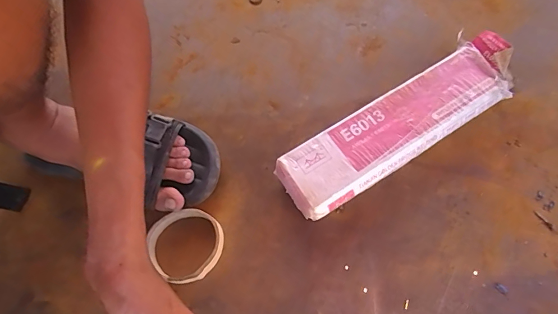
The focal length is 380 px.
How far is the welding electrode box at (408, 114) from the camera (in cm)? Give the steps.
Edges: (288, 195), (512, 52)
True size ≈ 34.2 cm
Apparent size = √((512 − 288)² + (195 − 52)²) = 266 px
Distance = focal length × true size ÷ apparent size = 380 × 34.2 ÷ 266 = 48.9 cm
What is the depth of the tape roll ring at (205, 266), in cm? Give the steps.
Edges: (147, 246), (224, 246)
True size ≈ 9.3 cm
Apparent size = 224 − 147 = 77 px
Distance = focal length × true size ÷ apparent size = 380 × 9.3 ÷ 77 = 45.9 cm
